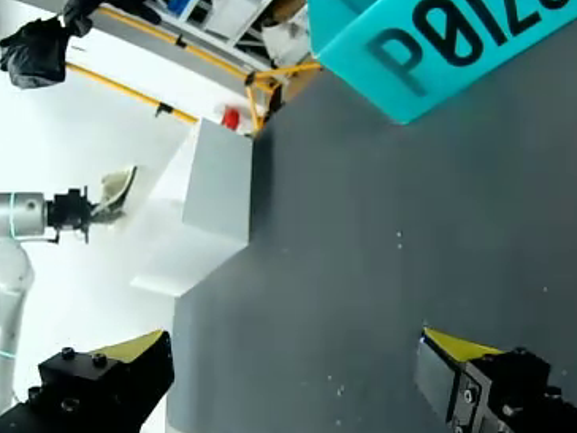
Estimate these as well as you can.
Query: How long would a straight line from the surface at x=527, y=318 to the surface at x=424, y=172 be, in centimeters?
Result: 20.1 cm
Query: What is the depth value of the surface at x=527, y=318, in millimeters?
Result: 215 mm
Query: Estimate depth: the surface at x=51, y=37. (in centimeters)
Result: 112.5 cm
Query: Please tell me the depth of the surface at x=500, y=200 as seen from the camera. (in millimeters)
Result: 270 mm
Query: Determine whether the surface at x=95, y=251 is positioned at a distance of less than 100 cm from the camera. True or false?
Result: false
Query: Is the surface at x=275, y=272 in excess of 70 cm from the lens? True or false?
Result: false
